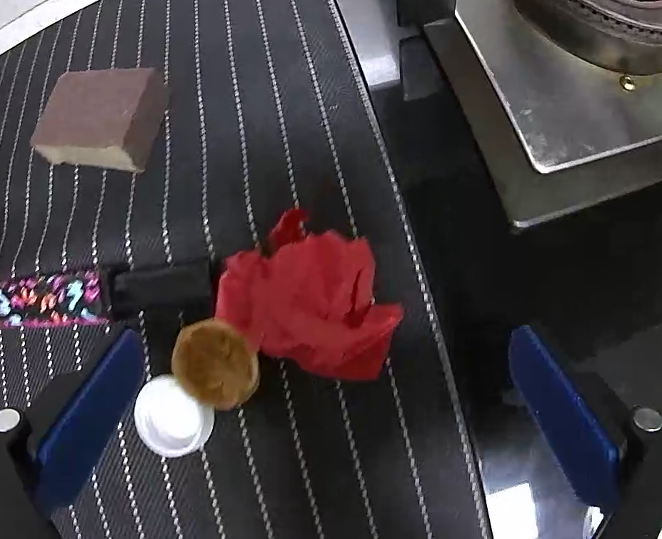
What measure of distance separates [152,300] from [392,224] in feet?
0.33

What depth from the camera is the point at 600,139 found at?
15.9cm

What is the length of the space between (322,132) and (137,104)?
0.09m

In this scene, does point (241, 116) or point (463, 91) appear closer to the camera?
point (463, 91)

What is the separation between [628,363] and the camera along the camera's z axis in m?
0.14

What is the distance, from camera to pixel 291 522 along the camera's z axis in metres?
0.15

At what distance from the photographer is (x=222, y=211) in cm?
18.9

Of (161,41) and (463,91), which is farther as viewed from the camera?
(161,41)

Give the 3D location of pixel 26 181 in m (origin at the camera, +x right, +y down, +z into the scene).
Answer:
(-0.185, -0.046, 0.216)

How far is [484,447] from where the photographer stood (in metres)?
0.15

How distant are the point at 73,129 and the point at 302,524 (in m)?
0.21

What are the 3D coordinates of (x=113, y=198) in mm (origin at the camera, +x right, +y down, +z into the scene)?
(-110, -33, 201)

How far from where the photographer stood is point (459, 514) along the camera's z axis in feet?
0.47

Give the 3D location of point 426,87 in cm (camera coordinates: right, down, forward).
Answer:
(4.4, -8.2, 18.5)

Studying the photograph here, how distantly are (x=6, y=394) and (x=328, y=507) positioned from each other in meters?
0.18

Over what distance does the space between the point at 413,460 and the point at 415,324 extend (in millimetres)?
52

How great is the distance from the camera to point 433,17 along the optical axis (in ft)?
0.60

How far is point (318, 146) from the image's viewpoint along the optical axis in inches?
7.47

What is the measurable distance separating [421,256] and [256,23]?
0.16 m

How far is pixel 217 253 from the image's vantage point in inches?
7.25

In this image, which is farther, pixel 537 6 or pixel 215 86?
pixel 215 86
